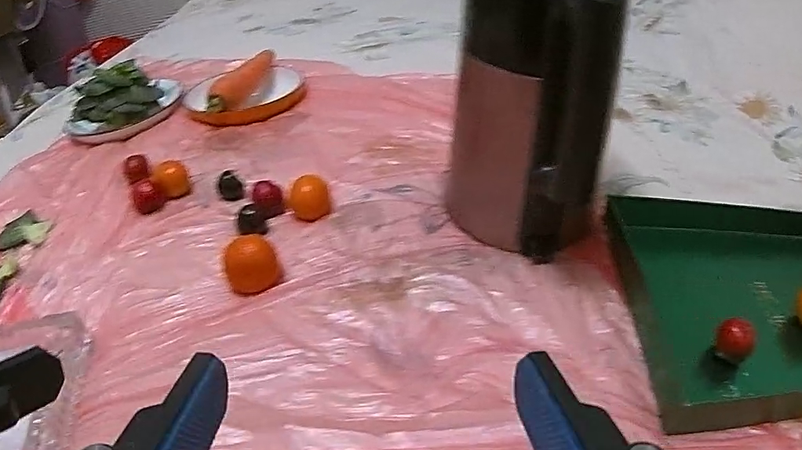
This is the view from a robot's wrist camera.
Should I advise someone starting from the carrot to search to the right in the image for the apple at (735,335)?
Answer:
yes
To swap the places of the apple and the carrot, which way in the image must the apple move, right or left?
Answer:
left
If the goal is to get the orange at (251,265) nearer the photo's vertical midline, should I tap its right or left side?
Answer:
left
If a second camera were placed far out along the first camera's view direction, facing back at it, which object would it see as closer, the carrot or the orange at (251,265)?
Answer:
the carrot
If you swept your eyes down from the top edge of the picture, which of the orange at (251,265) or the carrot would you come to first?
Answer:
the carrot
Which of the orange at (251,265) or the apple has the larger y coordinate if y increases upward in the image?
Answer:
the orange
